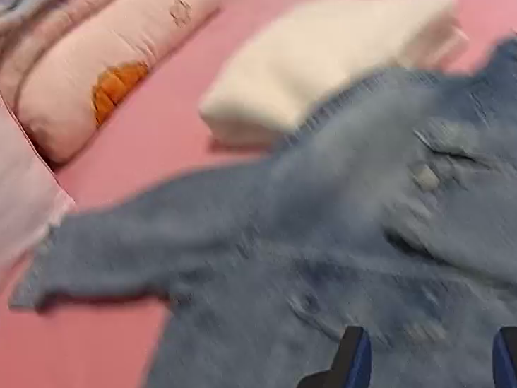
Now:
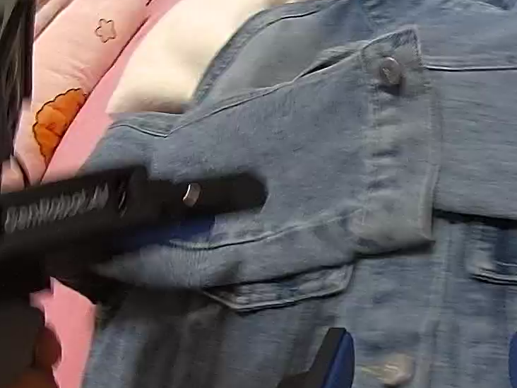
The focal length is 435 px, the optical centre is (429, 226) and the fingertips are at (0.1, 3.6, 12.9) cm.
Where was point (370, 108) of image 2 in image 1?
[485, 195]
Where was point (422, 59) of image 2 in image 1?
out of view
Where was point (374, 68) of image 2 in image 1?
[489, 162]
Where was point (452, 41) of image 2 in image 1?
out of view
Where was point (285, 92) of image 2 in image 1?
[403, 157]
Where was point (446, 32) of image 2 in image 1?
out of view
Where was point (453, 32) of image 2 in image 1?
out of view
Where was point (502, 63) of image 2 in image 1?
out of view
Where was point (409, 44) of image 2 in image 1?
[516, 147]
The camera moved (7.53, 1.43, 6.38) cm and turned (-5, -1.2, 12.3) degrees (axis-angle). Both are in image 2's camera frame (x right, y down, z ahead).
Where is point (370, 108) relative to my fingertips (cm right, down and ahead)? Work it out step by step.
Match in image 1: (485, 195)
Lens distortion: small
With the camera's turn undone = (485, 195) rotated by (5, 1.2, -12.3) degrees = (483, 144)
Parallax in x = 483 - 370 = 113 px
Pixels from centre = 483 - 429 = 54 px
Depth = (focal length * move right - pixels from centre * move ahead) / parallax = (435 * 7.53 - 54 * 6.38) / 113 = (3275.55 - 344.52) / 113 = 2931.03 / 113 = 25.9 cm
Right of the camera ~ -3.7 cm
Down from the camera ~ -7.3 cm
From the fingertips = (right, down, depth) - fingertips = (-3.7, -7.3, 25.9) - (0.1, 3.6, 12.9) = (-3.8, -10.9, 13.0) cm
Between the fingers? no
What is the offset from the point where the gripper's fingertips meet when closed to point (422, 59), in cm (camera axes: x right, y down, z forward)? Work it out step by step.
Match in image 1: out of view, so can't triangulate
Depth ~ 28.7 cm
Right of the camera ~ -0.5 cm
Down from the camera ~ -11.6 cm
From the fingertips = (right, down, depth) - fingertips = (-0.5, -11.6, 28.7) - (0.1, 3.6, 12.9) = (-0.6, -15.2, 15.8) cm
Between the fingers? no
